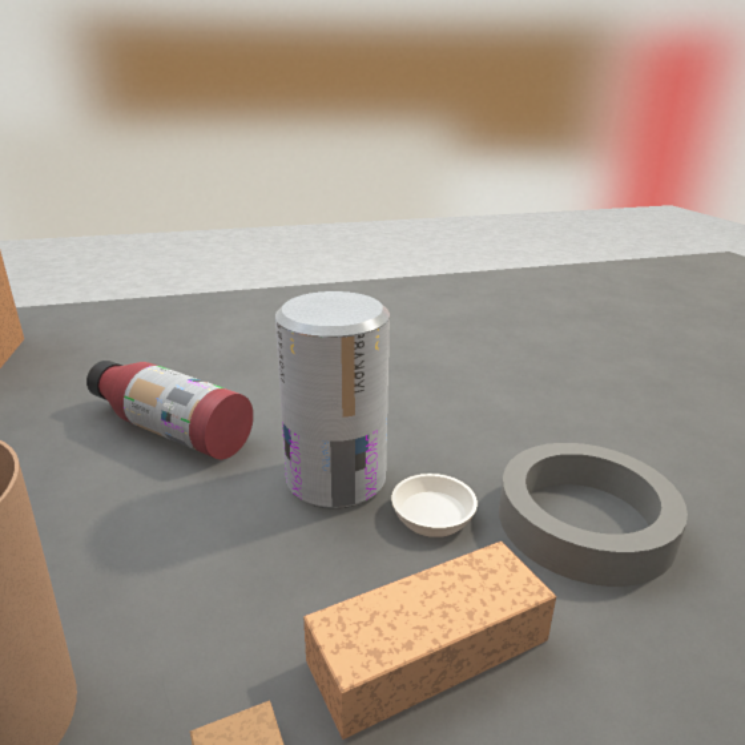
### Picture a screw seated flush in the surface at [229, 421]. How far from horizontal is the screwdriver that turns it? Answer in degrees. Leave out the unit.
0

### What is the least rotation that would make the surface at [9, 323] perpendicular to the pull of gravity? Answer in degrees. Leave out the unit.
90

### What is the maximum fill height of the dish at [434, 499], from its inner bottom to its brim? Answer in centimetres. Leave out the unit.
1.0

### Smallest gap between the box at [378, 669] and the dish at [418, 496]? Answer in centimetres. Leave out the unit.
3.6

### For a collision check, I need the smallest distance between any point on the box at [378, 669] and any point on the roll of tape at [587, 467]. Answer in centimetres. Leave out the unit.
2.9

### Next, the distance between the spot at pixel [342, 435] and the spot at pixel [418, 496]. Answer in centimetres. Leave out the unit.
7.1

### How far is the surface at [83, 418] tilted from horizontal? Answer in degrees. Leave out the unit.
0

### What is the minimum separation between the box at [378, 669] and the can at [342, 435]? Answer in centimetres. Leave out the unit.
8.7

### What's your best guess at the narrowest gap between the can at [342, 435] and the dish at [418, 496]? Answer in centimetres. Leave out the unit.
1.2

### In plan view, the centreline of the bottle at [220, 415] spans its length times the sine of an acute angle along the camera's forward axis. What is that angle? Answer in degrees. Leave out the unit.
32

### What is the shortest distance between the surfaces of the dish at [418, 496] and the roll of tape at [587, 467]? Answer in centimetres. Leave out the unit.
1.5

